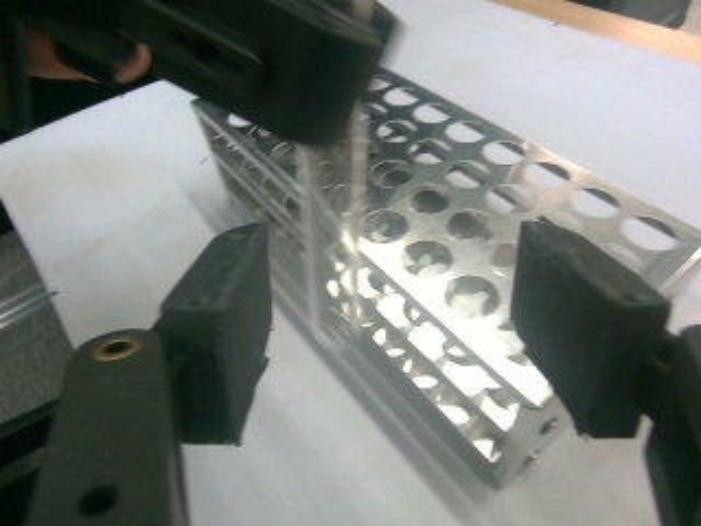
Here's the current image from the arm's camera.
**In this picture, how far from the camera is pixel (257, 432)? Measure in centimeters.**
21 centimeters

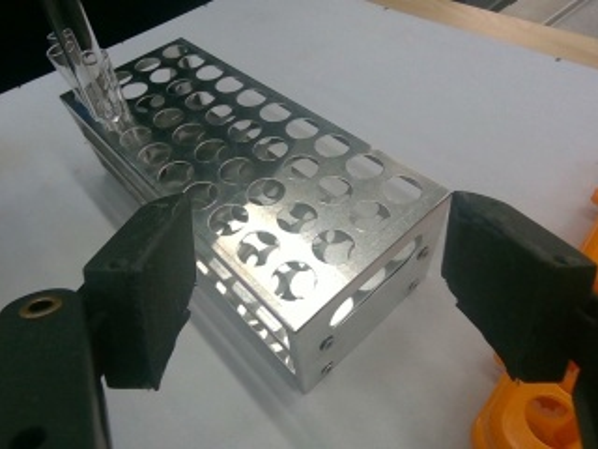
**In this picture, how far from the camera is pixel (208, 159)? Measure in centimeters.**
22 centimeters

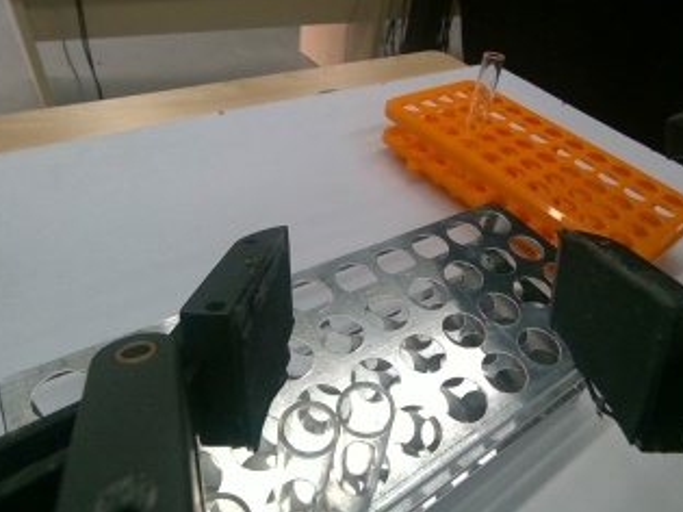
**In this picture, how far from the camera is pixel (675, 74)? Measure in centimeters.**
90 centimeters

